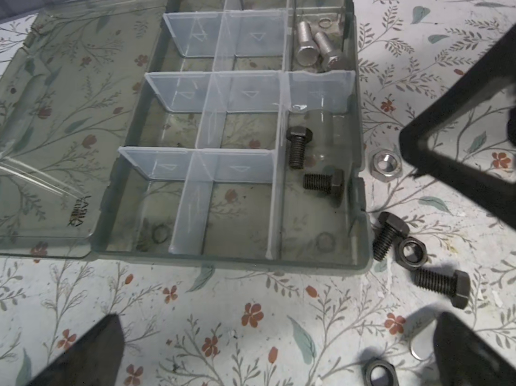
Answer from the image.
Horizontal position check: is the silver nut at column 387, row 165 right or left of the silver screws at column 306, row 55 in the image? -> right
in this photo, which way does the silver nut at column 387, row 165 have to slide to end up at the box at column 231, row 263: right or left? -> left
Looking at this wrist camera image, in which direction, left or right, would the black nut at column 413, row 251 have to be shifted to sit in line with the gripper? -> left
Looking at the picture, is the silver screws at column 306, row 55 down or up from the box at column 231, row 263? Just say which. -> up
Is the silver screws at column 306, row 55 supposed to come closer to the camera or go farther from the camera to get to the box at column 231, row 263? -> closer
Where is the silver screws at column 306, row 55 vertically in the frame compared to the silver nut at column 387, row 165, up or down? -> up
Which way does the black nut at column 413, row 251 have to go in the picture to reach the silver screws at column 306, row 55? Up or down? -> up
